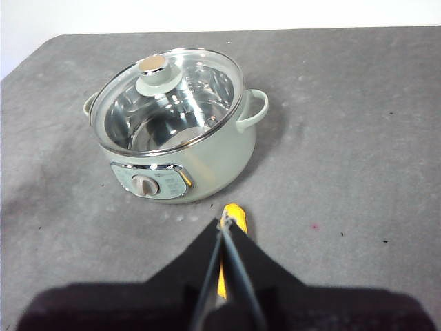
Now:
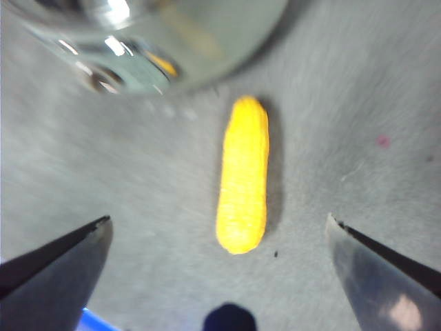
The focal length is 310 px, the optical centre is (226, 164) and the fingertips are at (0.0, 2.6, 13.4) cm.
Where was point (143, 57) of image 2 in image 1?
[176, 172]
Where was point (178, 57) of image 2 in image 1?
[193, 175]
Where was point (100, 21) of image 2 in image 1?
[152, 153]
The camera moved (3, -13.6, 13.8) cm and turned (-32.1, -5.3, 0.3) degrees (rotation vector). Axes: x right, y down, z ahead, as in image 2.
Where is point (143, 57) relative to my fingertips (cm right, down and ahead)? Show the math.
Same point in image 1: (176, 172)
Lens distortion: small
Corrected for the turn = (176, 172) rotated by (32.1, 5.3, -0.3) degrees = (200, -18)
Disparity in y = -18 - 57 = -75 px
Pixels from centre = -18 - 164 = -182 px
Depth = (focal length × move down - pixels from centre × move ahead) / disparity = (310 × (-13.6) - (-182) × 13.8) / (-75) = (-4216 - (-2511.6)) / (-75) = -1704.4 / (-75) = 22.7 cm
Right of the camera = (x - centre x) × depth / focal length = (143 - 226) × 22.7 / 310 = -6.1 cm
Down from the camera = (y - centre y) × depth / focal length = (57 - 164) × 22.7 / 310 = -7.8 cm
Offset = (right, down, depth) - fingertips = (-6.1, -7.8, 22.7) - (0.0, 2.6, 13.4) = (-6.1, -10.4, 9.3) cm
Between the fingers? no
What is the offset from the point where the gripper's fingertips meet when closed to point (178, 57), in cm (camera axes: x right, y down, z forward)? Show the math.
Same point in image 1: (193, 175)
Lens distortion: small
Corrected for the turn = (193, 175) rotated by (32.1, 5.3, -0.3) degrees = (219, -15)
Disparity in y = -15 - 57 = -72 px
Pixels from centre = -15 - 164 = -179 px
Depth = (focal length × move down - pixels from centre × move ahead) / disparity = (310 × (-13.6) - (-179) × 13.8) / (-72) = (-4216 - (-2470.2)) / (-72) = -1745.8 / (-72) = 24.2 cm
Right of the camera = (x - centre x) × depth / focal length = (178 - 226) × 24.2 / 310 = -3.7 cm
Down from the camera = (y - centre y) × depth / focal length = (57 - 164) × 24.2 / 310 = -8.4 cm
Offset = (right, down, depth) - fingertips = (-3.7, -8.4, 24.2) - (0.0, 2.6, 13.4) = (-3.7, -11.0, 10.8) cm
Between the fingers? no
